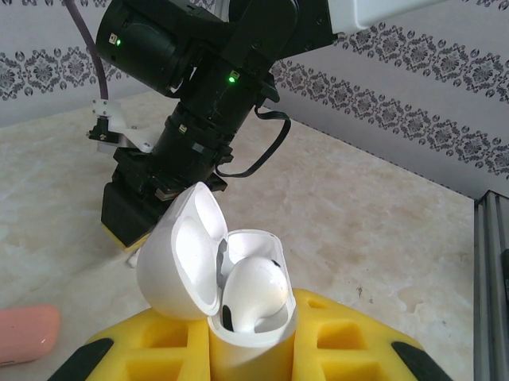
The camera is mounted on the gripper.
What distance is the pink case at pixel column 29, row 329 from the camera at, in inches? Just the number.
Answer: 9.8
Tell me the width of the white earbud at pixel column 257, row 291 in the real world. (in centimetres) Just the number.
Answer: 1.5
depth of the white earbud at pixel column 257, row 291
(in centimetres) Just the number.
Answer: 7.0
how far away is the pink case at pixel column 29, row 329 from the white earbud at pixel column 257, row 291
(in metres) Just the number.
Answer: 0.266
